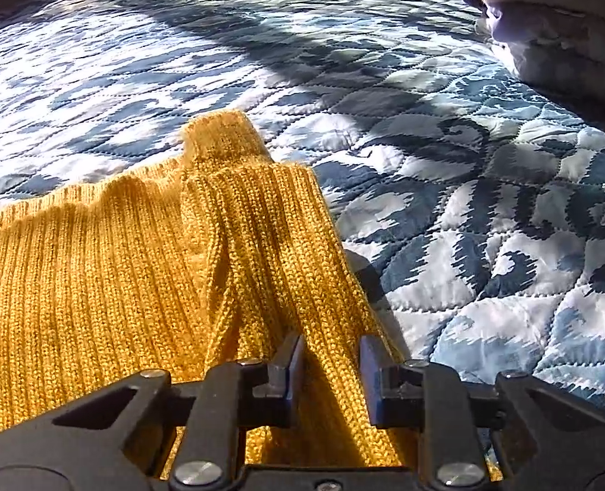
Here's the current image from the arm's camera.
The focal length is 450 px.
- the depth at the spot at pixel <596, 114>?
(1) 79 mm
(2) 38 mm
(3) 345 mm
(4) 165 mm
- 3
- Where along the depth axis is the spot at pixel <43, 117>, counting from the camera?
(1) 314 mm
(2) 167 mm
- 1
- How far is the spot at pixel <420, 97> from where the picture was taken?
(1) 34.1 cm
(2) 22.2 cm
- 1
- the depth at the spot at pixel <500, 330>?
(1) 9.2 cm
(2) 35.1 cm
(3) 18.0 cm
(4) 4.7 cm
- 3
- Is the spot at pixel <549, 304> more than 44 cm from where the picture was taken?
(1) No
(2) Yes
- 1
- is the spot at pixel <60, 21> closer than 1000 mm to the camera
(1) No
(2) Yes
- 2
